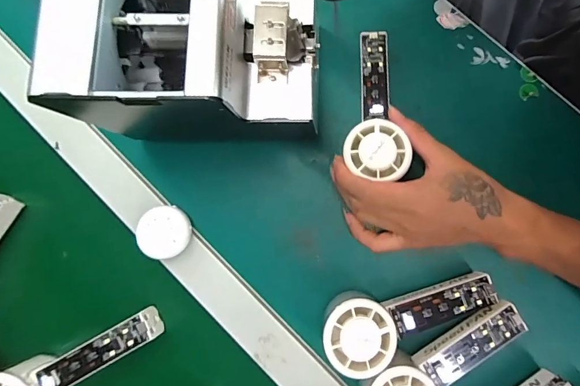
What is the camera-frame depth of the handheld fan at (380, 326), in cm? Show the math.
Edge pixels: (322, 330), (498, 300)
Real size across the view ≈ 15.3 cm
Size in the image = √((498 − 322)² + (330 − 300)²) = 179 px
Focal length ≈ 380 px
Distance from the camera = focal length × real size ÷ size in the image = 380 × 15.3 ÷ 179 = 32.5 cm
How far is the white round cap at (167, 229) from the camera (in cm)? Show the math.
Edge pixels: (134, 233), (192, 233)
Real size across the view ≈ 5.4 cm
Size in the image = 192 − 134 = 58 px
Distance from the camera = focal length × real size ÷ size in the image = 380 × 5.4 ÷ 58 = 35.4 cm
